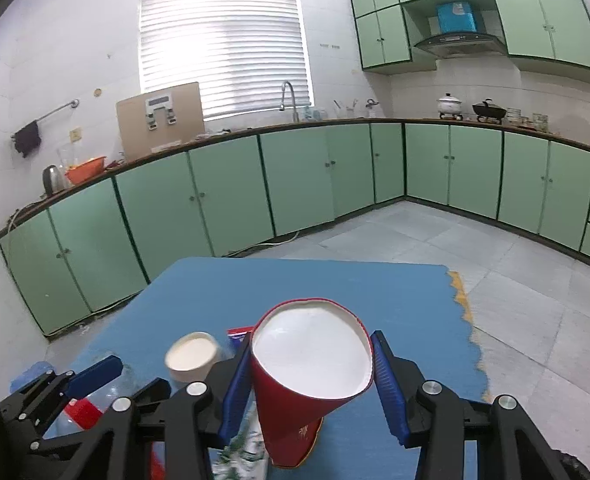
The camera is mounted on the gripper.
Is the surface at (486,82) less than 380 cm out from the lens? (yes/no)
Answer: Yes
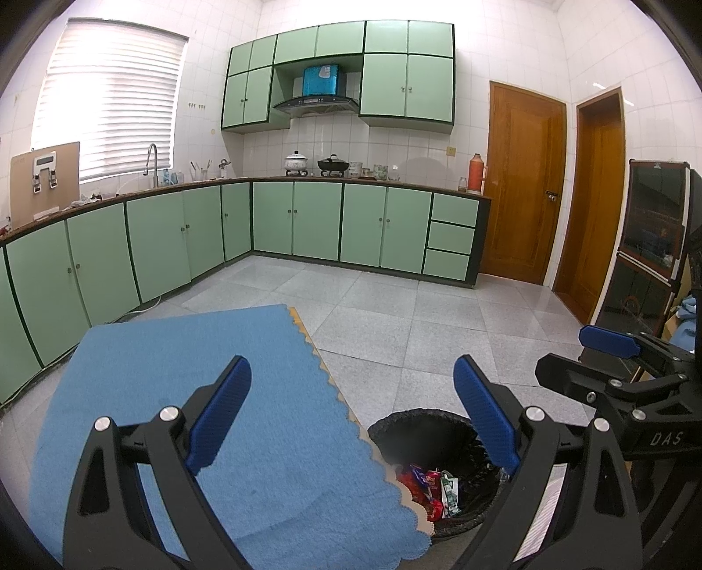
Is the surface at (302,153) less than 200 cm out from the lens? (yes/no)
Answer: No
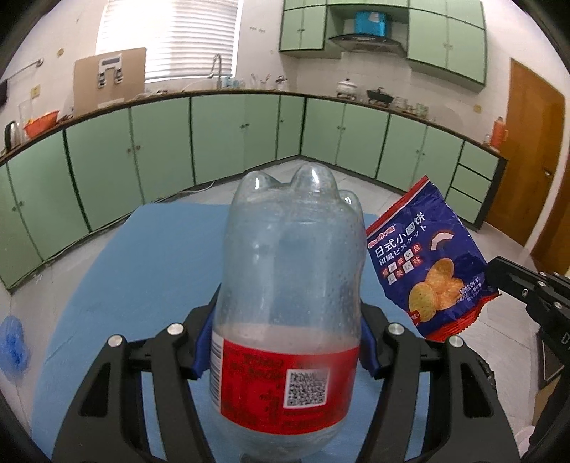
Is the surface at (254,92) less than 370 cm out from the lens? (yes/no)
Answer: Yes
